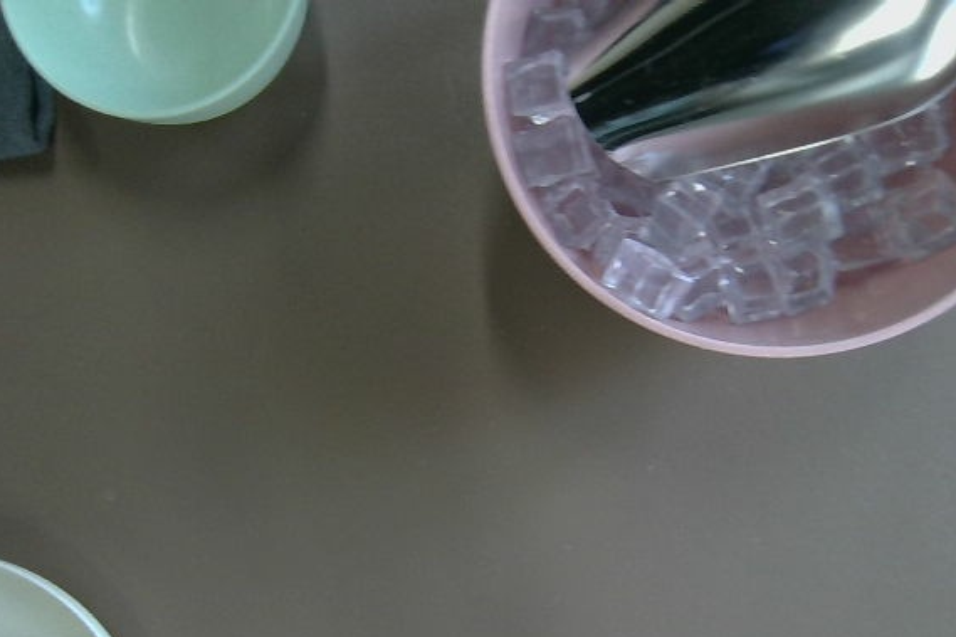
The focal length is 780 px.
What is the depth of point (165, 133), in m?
0.374
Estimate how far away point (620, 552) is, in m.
0.362
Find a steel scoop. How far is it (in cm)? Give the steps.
Position in the image: (688, 84)
Opposite edges: (572, 89), (950, 89)
Apparent size = 950 - 572 = 378 px
Real size ~ 12.8 cm
Depth = focal length * real size / apparent size = 780 * 12.8 / 378 = 26.4 cm
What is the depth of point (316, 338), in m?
0.371
